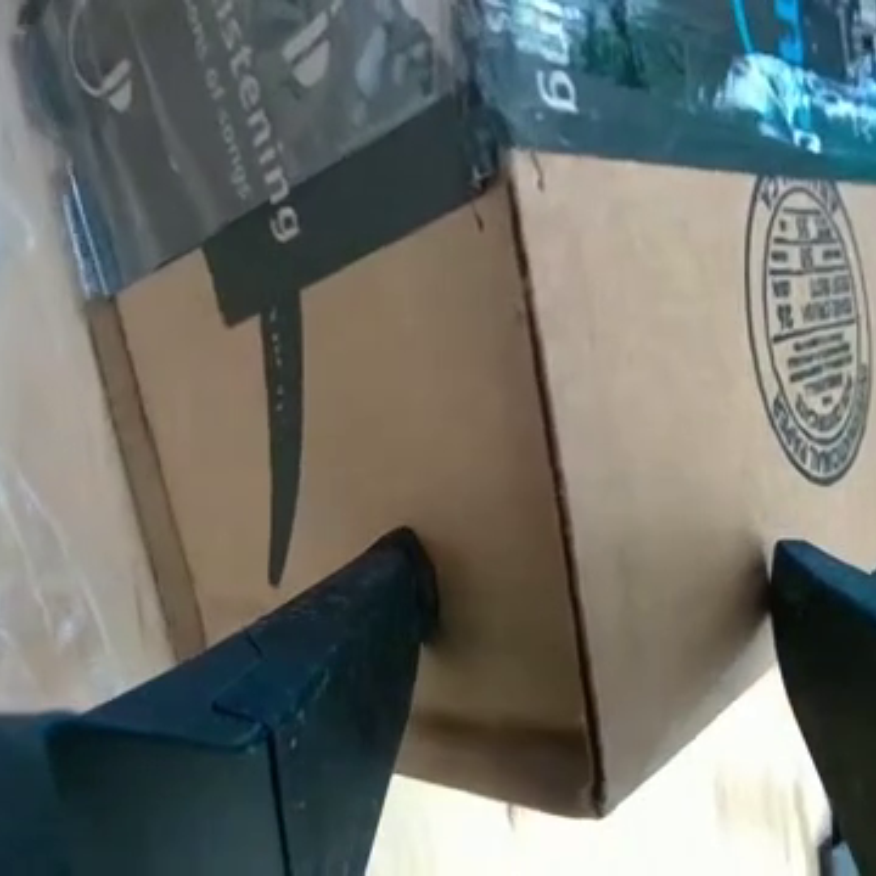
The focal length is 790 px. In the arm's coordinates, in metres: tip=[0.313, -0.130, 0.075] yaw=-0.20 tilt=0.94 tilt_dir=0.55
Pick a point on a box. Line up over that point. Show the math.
Box: pixel (616, 363)
Going straight down, the gripper lands at: (580, 582)
Gap right in the image ≈ -0.016 m, ignoring height (the point only appears right of the landing spot because of the viewpoint)
Gap up in the image ≈ 0.023 m
Image right, in the arm's axes = (cos(yaw), sin(yaw)) = (cos(-0.20), sin(-0.20)) = (0.980, -0.199)
Image up, in the arm's axes = (-sin(yaw), cos(yaw)) = (0.199, 0.980)
Move = gap right × image right + gap up × image up = -0.016 × (0.980, -0.199) + 0.023 × (0.199, 0.980) = (-0.011, 0.026) m
New position = tip + move = (0.313, -0.130) + (-0.011, 0.026) = (0.302, -0.104) m
Length of the move = √((-0.011)² + 0.026²) = 0.028 m
Lined up already (within 0.02 m)? 0.028 ≥ 0.02, so no
